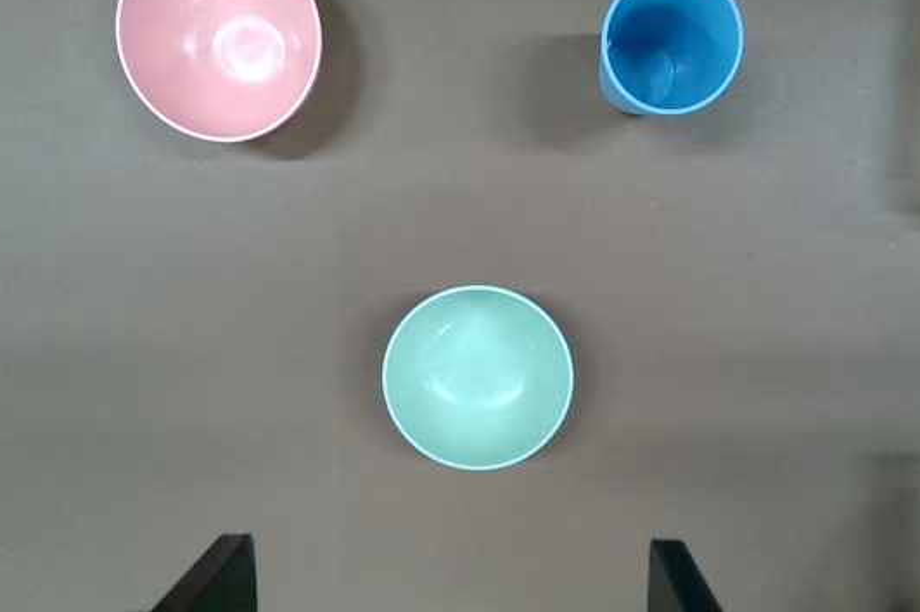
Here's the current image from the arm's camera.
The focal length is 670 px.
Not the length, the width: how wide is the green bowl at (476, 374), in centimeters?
14 centimeters.
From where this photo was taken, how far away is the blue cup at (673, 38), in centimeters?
47 centimeters.
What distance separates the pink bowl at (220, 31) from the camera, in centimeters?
48 centimeters.
